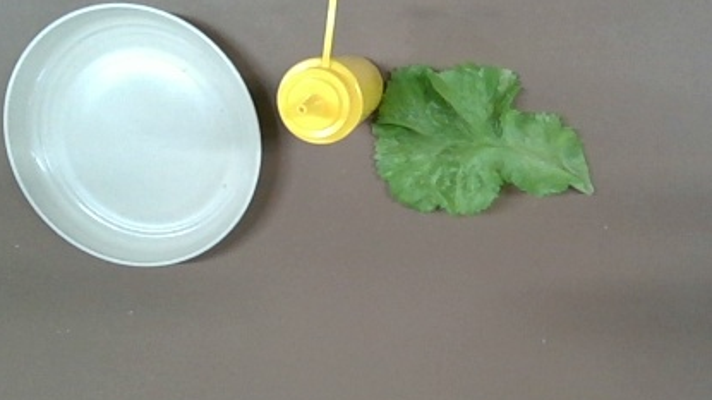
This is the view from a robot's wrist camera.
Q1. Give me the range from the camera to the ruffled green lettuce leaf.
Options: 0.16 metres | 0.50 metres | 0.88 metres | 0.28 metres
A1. 0.50 metres

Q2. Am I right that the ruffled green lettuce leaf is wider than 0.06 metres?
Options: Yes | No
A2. Yes

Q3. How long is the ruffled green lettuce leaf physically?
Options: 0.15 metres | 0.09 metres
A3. 0.15 metres

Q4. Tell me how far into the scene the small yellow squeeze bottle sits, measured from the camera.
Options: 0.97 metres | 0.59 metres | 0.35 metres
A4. 0.35 metres

